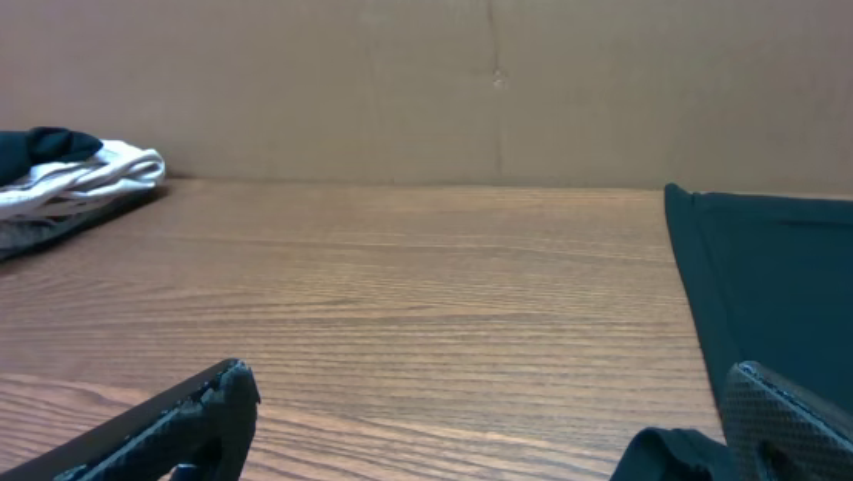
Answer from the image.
Looking at this photo, what's the depth of the black fabric near (836, 284) (centimeters)? No need to be exact. Number only.
Answer:
41
How far is the black fabric near (836, 284) laterally from where the fingertips are (centimeters)? No need to be exact. Number only. Positive means left.
Answer:
-29
